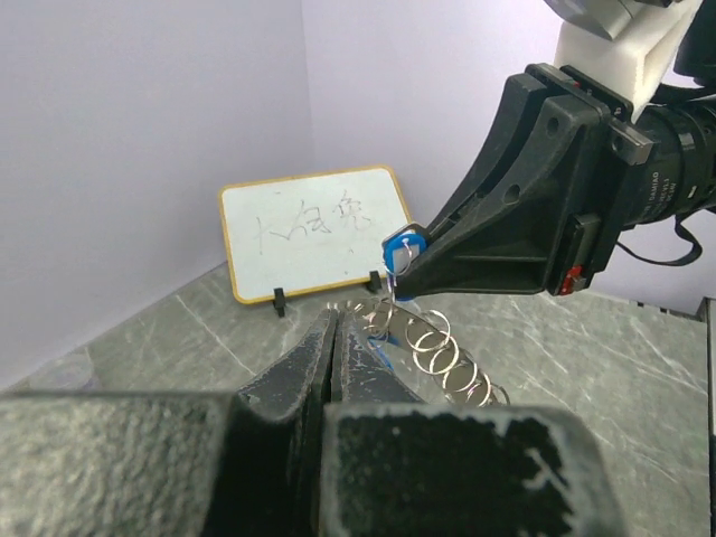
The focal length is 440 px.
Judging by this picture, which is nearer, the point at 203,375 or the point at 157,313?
the point at 203,375

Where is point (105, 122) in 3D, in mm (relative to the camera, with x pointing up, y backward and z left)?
(198, -577, 334)

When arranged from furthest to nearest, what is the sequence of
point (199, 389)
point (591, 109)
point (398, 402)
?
point (199, 389)
point (591, 109)
point (398, 402)

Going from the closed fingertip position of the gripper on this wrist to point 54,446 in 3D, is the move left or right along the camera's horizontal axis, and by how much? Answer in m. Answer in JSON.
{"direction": "left", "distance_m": 0.024}

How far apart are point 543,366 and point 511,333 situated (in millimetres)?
66

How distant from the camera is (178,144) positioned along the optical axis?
0.67 m

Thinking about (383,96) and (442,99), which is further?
(383,96)

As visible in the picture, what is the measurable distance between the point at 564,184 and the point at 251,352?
0.47 metres

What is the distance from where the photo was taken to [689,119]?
20.4cm

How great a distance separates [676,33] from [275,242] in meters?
0.58

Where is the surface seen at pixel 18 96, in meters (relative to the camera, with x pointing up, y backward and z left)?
(0.198, -0.491, 0.384)

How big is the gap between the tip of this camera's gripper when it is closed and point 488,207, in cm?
9.8

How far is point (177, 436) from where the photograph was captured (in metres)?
0.04

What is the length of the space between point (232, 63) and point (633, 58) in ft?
2.21

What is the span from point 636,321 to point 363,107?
1.855 feet

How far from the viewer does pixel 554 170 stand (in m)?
0.19

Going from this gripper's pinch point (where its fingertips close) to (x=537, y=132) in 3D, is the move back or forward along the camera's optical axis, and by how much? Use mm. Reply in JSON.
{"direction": "forward", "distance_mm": 40}

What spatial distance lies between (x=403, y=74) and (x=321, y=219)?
0.28 m

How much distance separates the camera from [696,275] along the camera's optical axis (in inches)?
24.62

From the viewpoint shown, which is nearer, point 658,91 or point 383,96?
point 658,91

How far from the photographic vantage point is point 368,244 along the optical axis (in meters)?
0.70

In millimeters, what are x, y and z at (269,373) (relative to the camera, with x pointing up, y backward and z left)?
(-21, -92, 18)

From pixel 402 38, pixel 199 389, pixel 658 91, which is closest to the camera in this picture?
pixel 658 91

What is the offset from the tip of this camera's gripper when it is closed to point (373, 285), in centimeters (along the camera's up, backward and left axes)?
(-0.3, -52.5, -2.3)

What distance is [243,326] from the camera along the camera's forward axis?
0.63m

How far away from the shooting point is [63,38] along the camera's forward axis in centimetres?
51.0

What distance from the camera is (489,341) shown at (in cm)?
57.4
